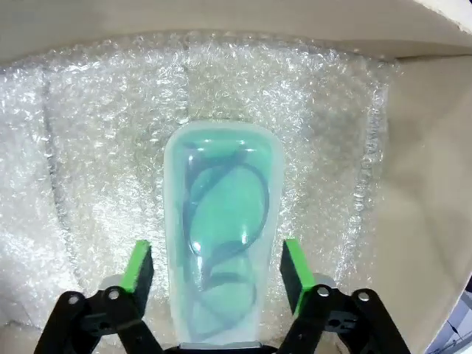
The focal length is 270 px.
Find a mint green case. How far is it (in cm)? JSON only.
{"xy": [223, 167], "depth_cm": 13.2}
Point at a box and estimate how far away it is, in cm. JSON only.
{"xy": [422, 273], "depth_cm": 12.7}
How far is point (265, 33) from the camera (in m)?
0.119
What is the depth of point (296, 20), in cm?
9.9
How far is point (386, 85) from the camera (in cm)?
14.1
